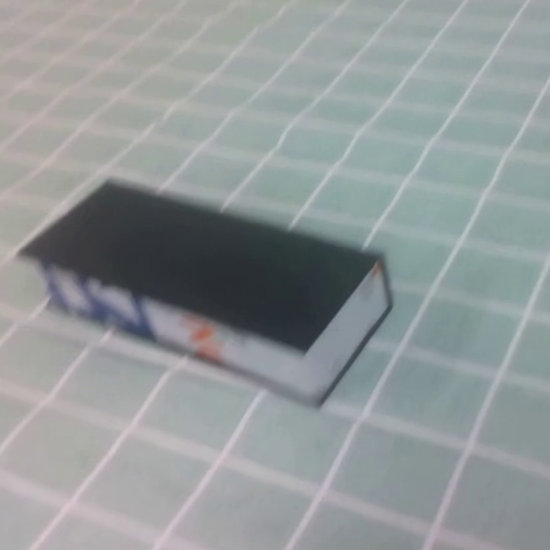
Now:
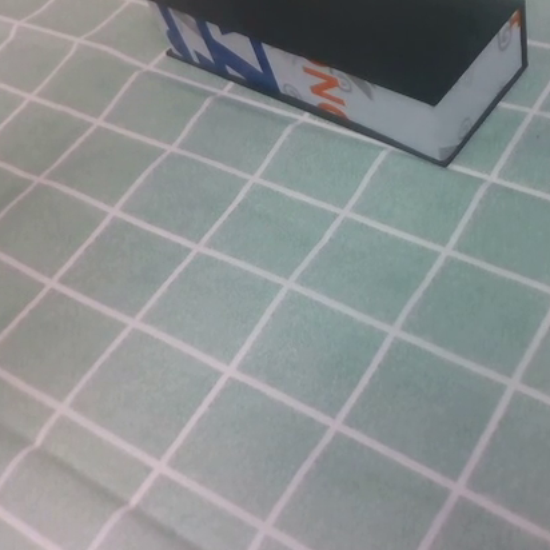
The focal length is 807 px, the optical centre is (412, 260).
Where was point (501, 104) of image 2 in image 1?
[371, 341]
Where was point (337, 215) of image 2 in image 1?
[214, 460]
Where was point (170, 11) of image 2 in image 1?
[52, 267]
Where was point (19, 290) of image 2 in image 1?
out of view
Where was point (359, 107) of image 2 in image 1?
[236, 351]
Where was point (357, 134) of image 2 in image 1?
[234, 377]
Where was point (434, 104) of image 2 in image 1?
[305, 350]
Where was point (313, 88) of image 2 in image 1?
[190, 336]
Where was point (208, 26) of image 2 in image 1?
[90, 280]
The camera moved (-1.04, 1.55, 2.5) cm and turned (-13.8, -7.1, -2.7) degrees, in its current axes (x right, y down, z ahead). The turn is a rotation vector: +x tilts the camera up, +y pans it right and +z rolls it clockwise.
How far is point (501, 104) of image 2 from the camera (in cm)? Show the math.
Match in image 1: (371, 341)
Lens distortion: small
Without the rotation = (371, 341) rotated by (13.8, 7.1, 2.7) degrees = (472, 146)
Shift in y = 146 - 104 = 42 px
Pixels from centre = 146 - 260 = -114 px
Depth = (focal length * move down - pixels from centre * move ahead) / shift = (807 * 1.55 - (-114) * 2.5) / 42 = (1250.85 - (-285)) / 42 = 1535.85 / 42 = 36.6 cm
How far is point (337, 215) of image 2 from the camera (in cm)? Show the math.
Match in image 1: (214, 460)
Lens distortion: small
Without the rotation = (214, 460) rotated by (13.8, 7.1, 2.7) degrees = (318, 253)
Shift in y = 253 - 215 = 38 px
Pixels from centre = 253 - 260 = -7 px
Depth = (focal length * move down - pixels from centre * move ahead) / shift = (807 * 1.55 - (-7) * 2.5) / 38 = (1250.85 - (-17.5)) / 38 = 1268.35 / 38 = 33.4 cm
